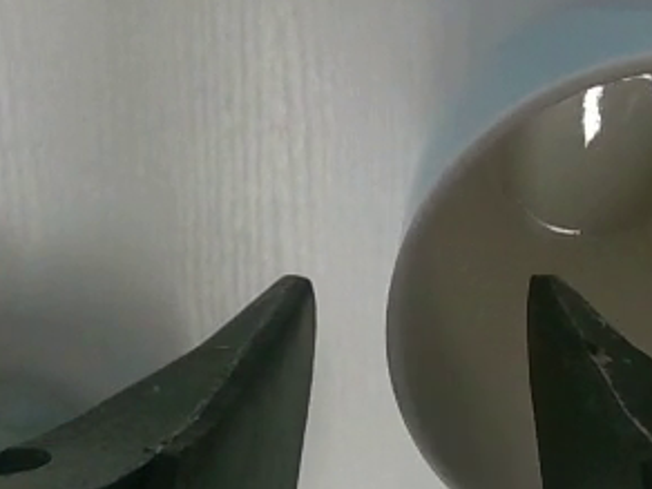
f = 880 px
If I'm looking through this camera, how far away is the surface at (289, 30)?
0.213 meters
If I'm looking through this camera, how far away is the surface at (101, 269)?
0.247 meters
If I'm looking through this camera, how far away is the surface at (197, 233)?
0.239 meters
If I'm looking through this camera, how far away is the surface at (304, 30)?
0.213 meters
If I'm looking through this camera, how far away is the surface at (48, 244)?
0.247 meters
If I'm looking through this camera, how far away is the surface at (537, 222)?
0.215 meters
